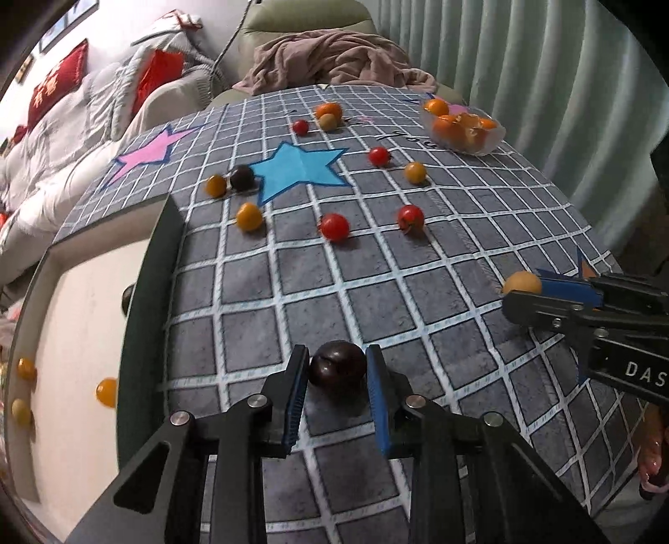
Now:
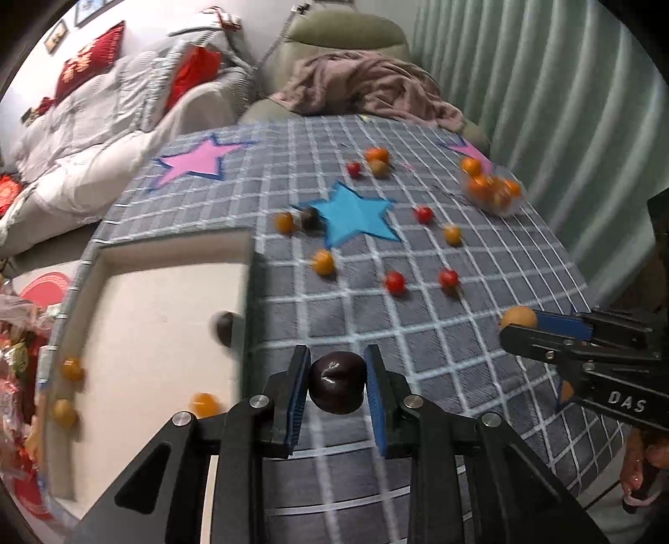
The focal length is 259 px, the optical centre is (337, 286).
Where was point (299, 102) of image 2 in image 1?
[260, 85]
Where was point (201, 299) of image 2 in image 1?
[126, 279]
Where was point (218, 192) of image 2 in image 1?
[163, 174]
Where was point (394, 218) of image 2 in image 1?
[344, 165]
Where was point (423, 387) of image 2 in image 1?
hidden
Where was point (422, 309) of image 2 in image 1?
[376, 258]
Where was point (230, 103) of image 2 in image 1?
[193, 98]
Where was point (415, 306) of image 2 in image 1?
[366, 255]
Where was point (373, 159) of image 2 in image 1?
[322, 114]
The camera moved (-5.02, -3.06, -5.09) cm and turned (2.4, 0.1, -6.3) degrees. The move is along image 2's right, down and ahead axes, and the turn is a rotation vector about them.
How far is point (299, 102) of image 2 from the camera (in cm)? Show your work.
Same point in image 1: (260, 85)
Lens distortion: too large to triangulate
Estimated depth ≈ 71.0 cm
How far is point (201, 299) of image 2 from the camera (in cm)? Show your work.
Same point in image 1: (126, 279)
Lens distortion: too large to triangulate
Estimated depth ≈ 21.4 cm
